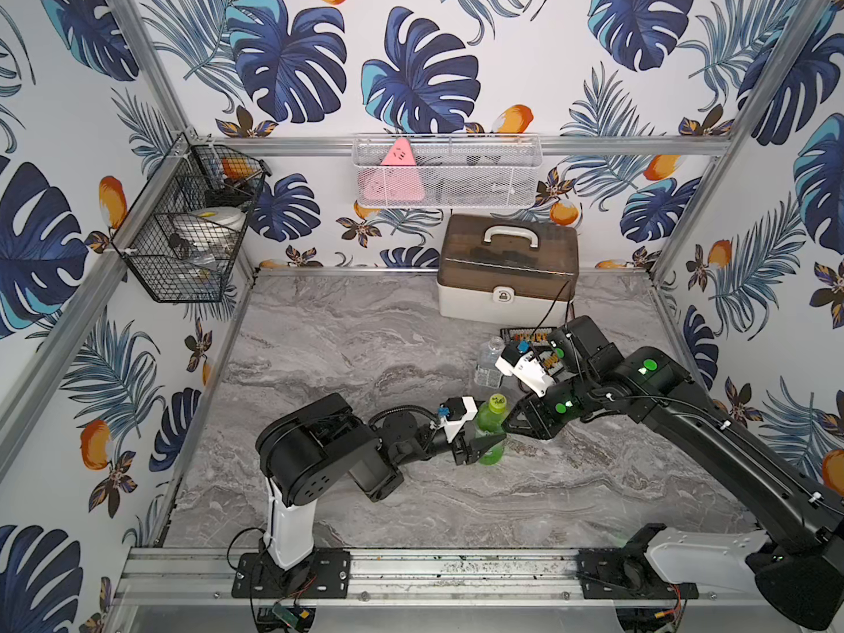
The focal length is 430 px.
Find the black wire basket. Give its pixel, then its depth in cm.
(181, 239), 84.1 cm
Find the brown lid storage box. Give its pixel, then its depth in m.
(490, 270), 0.968 m
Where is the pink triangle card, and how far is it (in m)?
(398, 178), 0.920 m
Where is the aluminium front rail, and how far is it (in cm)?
(465, 575), 77.2 cm
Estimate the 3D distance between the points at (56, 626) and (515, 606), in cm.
70.0
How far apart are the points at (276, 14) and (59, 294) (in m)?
0.597
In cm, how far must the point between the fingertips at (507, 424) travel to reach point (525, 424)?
3.0
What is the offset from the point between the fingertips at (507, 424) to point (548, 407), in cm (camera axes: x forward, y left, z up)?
-8.9, -4.4, 4.8
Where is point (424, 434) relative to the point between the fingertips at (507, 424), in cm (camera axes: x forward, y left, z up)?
5.0, 13.8, -3.0
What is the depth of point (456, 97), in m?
0.887
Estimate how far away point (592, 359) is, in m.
0.557
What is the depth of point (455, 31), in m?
0.796
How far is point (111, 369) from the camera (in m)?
0.741
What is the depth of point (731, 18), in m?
0.778
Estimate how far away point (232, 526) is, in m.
0.820
